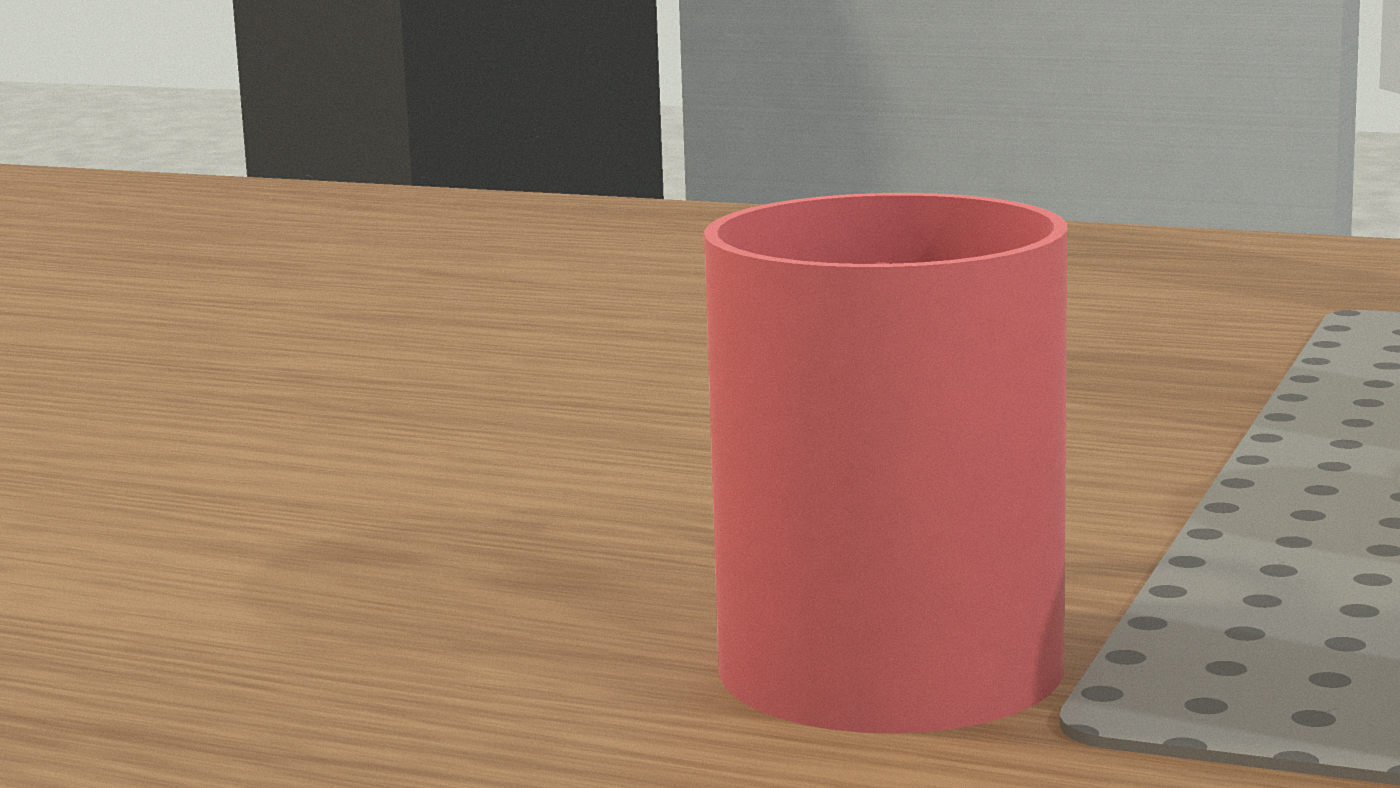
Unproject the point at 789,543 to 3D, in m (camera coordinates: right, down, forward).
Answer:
(0.020, 0.033, 0.562)

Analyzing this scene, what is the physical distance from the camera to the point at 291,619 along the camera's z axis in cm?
64.9

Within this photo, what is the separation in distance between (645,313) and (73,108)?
530.2 centimetres

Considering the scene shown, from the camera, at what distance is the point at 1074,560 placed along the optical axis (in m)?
0.674

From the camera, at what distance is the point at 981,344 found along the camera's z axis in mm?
545

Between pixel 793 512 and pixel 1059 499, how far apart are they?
0.211ft

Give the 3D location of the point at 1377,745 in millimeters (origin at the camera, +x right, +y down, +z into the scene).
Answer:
(147, 76, 543)

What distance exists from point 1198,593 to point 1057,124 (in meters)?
1.738

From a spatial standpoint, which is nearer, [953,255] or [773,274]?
[773,274]

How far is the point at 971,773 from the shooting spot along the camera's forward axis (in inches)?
21.37

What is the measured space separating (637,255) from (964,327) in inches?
20.93

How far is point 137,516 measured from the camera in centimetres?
73.8

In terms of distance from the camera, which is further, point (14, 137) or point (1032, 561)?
point (14, 137)

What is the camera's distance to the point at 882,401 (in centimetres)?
54.5

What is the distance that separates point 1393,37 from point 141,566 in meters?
5.236

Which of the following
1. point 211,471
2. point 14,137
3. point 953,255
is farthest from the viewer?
point 14,137

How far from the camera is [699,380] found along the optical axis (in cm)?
86.6

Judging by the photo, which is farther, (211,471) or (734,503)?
(211,471)

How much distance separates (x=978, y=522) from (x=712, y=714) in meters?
0.078

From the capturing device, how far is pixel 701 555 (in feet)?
2.256

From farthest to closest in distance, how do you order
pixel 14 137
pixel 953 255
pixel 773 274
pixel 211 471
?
pixel 14 137 → pixel 211 471 → pixel 953 255 → pixel 773 274

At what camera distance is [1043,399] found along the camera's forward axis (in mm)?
562

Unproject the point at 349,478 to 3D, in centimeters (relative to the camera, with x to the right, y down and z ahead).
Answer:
(-10.7, 2.6, 76.8)
